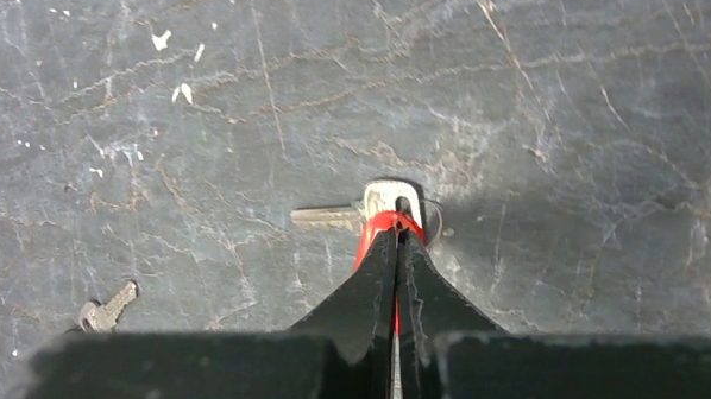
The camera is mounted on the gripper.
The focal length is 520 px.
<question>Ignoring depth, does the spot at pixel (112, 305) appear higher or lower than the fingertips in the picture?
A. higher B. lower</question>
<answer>B</answer>
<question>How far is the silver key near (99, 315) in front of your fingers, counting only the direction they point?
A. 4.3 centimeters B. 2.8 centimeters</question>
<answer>B</answer>
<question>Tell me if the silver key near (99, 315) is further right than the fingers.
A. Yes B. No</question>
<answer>B</answer>
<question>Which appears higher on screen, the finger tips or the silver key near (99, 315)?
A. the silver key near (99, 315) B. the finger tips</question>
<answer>B</answer>
